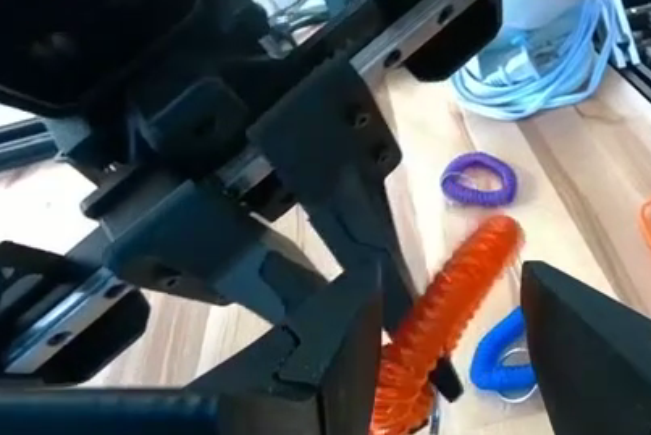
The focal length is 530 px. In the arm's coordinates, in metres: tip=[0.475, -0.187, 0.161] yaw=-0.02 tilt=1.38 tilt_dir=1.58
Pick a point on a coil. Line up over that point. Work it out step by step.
Coil: pixel (449, 317)
Spot straight below the gripper: (455, 311)
Offset right in the picture ≈ -0.002 m
Offset up in the picture ≈ 0.001 m
Picture right, in the arm's axes = (cos(yaw), sin(yaw)) = (cos(-0.02), sin(-0.02)) = (1.000, -0.020)
Picture up, in the arm's axes = (-sin(yaw), cos(yaw)) = (0.020, 1.000)
Move = offset right * picture right + offset up * picture up = -0.002 * (1.000, -0.020) + 0.001 * (0.020, 1.000) = (-0.002, 0.001) m
Target = tip + move = (0.475, -0.187) + (-0.002, 0.001) = (0.473, -0.186) m
Length of the move = sqrt((-0.002)^2 + 0.001^2) = 0.002 m
Lined up before the move (within 0.02 m)? 0.002 < 0.02, so yes
